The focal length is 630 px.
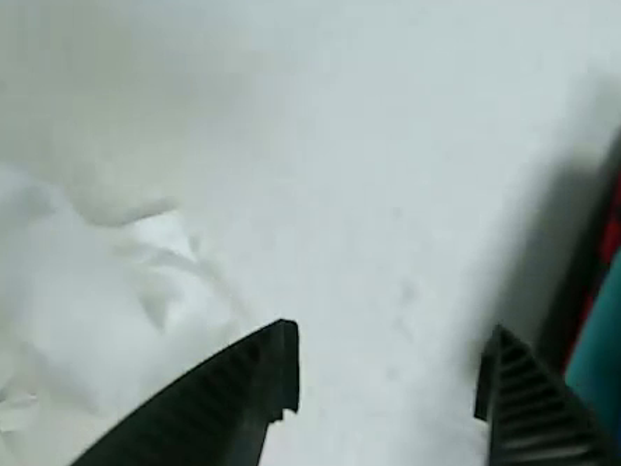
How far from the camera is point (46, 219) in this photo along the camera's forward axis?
9.27 inches

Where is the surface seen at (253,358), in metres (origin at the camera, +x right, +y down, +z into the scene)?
(-0.011, 0.024, 0.120)

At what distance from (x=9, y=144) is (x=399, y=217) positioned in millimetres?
147

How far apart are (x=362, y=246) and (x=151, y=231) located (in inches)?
3.16

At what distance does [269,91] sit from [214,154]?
1.27 inches

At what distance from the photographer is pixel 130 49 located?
0.241 m

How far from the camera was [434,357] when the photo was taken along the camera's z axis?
9.60 inches

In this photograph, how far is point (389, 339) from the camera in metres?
0.243

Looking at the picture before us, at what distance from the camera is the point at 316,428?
239mm

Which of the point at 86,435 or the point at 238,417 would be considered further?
the point at 86,435

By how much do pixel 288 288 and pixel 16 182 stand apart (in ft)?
0.350

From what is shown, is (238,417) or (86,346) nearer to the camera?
(238,417)

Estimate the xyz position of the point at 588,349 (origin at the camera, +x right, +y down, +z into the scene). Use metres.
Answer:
(0.094, 0.040, 0.211)

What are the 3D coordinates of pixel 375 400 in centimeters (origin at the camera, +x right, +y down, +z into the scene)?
(2.5, 6.5, 24.1)

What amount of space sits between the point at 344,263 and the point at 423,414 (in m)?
0.066

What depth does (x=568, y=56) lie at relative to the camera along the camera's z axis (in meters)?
0.256

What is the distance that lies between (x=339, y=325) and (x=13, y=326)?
0.391 feet

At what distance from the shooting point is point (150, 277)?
23.8 centimetres

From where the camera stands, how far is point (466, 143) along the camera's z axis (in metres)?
0.250

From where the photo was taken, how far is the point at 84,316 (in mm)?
235
